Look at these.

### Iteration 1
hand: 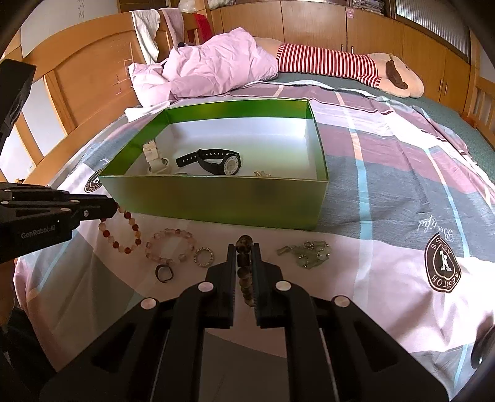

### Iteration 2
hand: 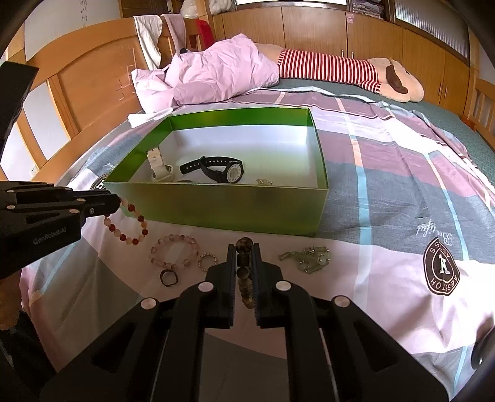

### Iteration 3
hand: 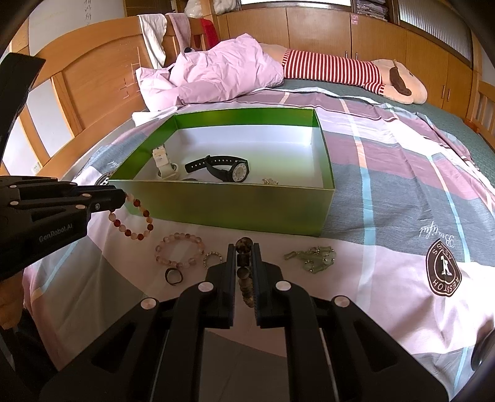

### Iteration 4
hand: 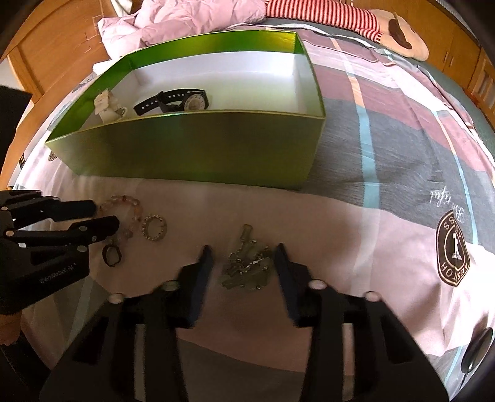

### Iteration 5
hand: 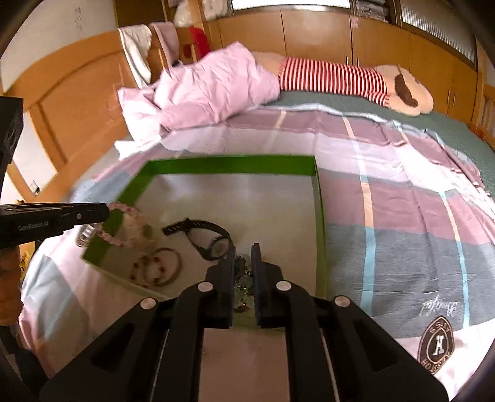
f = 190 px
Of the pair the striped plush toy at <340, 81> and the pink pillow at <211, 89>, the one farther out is the striped plush toy.
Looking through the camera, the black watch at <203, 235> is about 10.1 inches away.
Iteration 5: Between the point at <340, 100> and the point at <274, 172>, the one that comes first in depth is the point at <274, 172>.
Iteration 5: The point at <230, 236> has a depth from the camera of 9.9 inches.
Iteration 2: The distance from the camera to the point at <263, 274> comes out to 3.4 inches.
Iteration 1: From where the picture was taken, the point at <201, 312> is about 2.5 inches away.
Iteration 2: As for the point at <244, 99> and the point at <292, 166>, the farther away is the point at <244, 99>.
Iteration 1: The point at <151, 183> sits 7.2 inches from the camera.
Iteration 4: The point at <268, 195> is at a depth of 5.6 inches.
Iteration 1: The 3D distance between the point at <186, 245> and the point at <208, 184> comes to 3.0 inches.
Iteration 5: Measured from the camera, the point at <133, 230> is 8.3 inches away.
